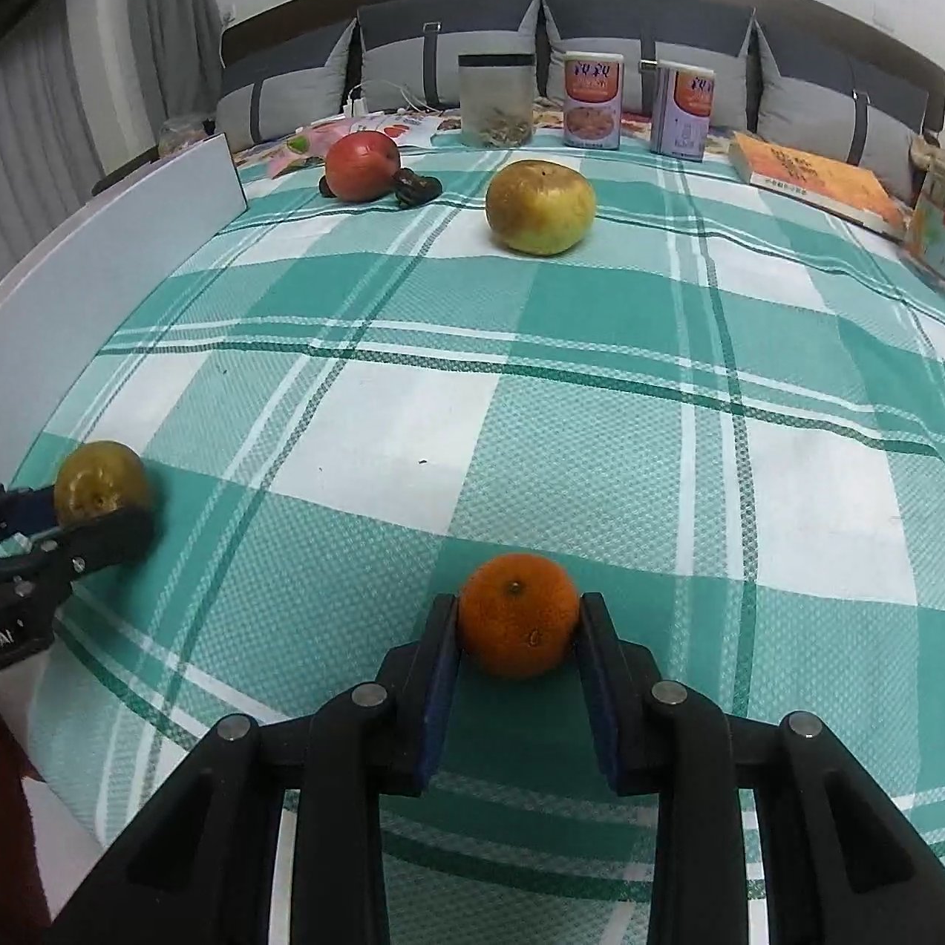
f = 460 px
A gripper starting at the camera moves straight at a fixed speed. Which of the red apple or the small orange mandarin at (516, 623) takes less time to reach?
[A] the red apple
[B] the small orange mandarin
B

Looking at a see-through print of this image from behind, is the small orange mandarin at (516, 623) to the right or left of the red apple?
[A] left
[B] right
A

Is it wrong to say the small orange mandarin at (516, 623) isn't to the right of the red apple?
[A] no
[B] yes
B

After exchanging the positions of the red apple and the small orange mandarin at (516, 623), would the camera see the small orange mandarin at (516, 623) as the more distant of the two?
[A] yes
[B] no
A

